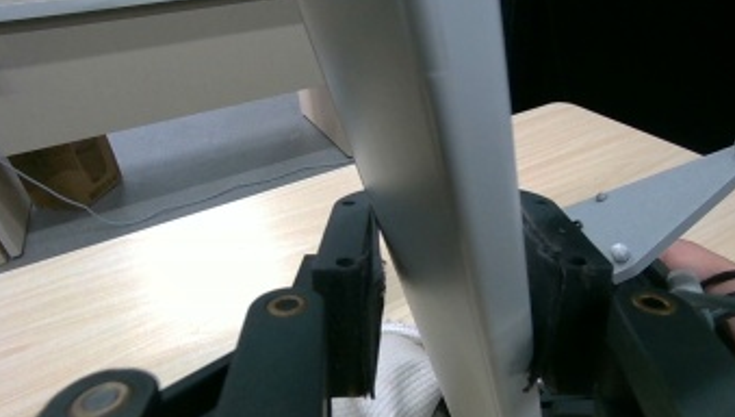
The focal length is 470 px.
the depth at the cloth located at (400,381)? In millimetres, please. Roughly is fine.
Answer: 227 millimetres
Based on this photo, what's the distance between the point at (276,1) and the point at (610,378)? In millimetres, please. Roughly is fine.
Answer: 1626 millimetres
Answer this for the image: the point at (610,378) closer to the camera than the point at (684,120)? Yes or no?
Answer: Yes
